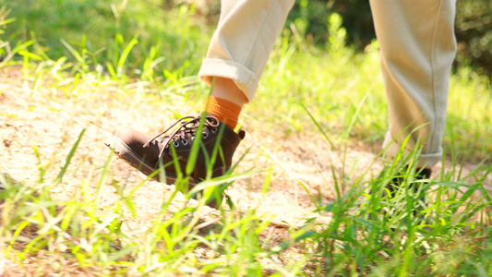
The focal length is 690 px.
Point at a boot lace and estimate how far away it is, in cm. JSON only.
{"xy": [186, 130], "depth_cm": 137.2}
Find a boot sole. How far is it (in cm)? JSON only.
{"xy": [138, 160], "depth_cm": 132.2}
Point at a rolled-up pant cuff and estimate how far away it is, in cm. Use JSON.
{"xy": [231, 73], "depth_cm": 133.2}
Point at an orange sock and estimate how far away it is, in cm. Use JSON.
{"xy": [223, 111], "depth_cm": 136.4}
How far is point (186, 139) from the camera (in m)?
1.354
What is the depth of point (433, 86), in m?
1.482
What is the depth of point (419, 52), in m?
1.451
